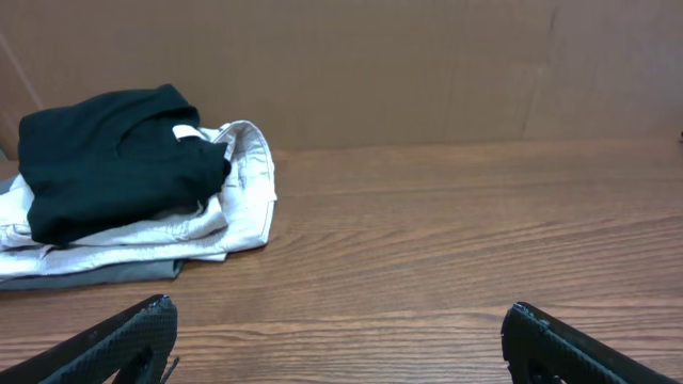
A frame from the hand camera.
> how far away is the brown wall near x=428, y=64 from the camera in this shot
54.6 centimetres
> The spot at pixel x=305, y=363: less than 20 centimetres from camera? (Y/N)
N
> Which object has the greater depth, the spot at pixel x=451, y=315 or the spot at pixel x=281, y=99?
the spot at pixel x=281, y=99
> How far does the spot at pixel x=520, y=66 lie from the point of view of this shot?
55.8 centimetres
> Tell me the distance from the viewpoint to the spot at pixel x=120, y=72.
51.9 centimetres
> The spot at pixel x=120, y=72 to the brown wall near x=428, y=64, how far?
47.4 centimetres
